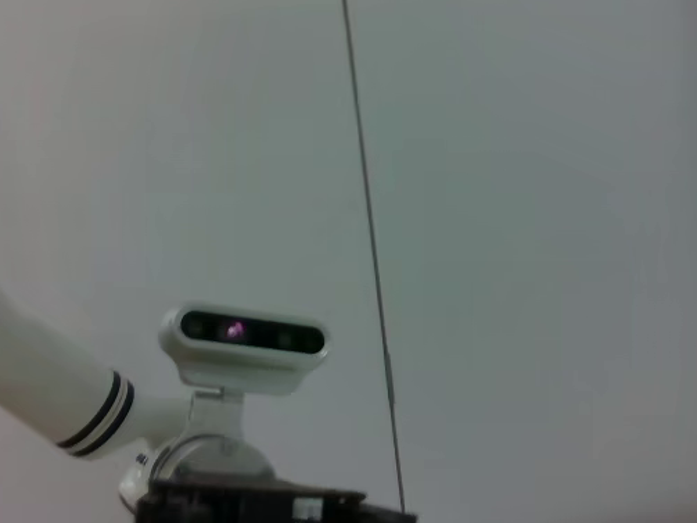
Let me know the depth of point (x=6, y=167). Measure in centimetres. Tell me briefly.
72.3 centimeters, roughly.

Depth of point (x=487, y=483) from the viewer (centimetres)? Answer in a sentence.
I'd estimate 79.0 centimeters.

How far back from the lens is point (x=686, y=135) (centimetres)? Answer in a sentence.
That's 80.7 centimeters.

